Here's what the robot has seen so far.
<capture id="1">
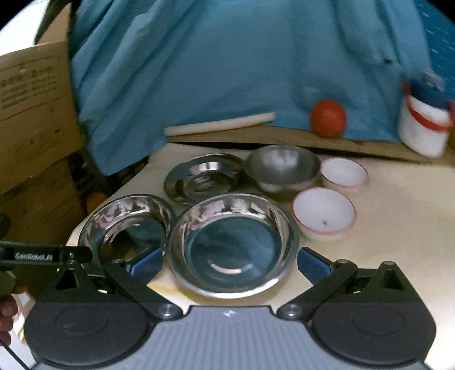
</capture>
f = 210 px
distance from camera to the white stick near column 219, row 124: 41.7 cm.
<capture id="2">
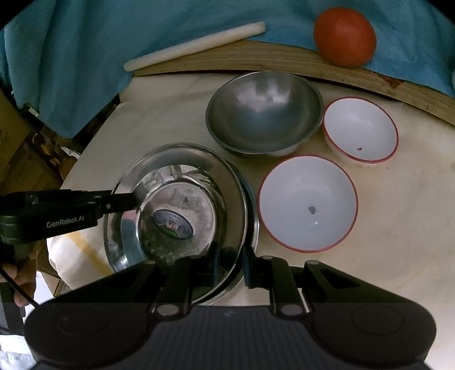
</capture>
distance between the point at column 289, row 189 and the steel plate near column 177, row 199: 11.0 cm.
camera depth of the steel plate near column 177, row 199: 18.2 cm.
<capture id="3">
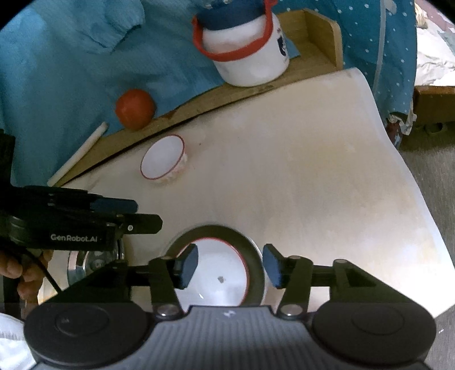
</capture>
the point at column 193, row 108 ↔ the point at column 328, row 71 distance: 20.6 cm.
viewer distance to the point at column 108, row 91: 31.4 cm.
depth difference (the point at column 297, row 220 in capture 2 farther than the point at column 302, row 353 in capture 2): 16.4 cm.
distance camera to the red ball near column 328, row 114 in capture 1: 32.5 cm.
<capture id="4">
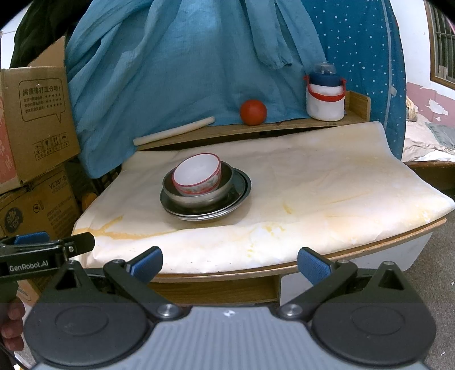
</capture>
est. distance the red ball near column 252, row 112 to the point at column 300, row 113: 15.3 cm.
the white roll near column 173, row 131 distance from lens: 54.8 cm.
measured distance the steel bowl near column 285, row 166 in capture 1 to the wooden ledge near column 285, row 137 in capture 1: 6.3 cm.
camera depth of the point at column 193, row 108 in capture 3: 30.1 cm.
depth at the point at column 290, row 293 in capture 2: 6.6 cm.
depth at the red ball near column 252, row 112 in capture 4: 51.8 cm.
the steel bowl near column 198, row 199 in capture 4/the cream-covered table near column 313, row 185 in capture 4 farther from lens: The cream-covered table.
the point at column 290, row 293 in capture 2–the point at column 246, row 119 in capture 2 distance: 20.4 cm.
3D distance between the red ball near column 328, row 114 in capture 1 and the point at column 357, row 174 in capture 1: 11.8 cm.
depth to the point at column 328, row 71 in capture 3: 23.6 cm.
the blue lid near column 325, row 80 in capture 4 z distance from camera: 45.4 cm.
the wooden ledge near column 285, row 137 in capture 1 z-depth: 37.8 cm.
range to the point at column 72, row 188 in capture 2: 28.3 cm.
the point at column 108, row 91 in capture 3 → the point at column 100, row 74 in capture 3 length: 4.5 cm.
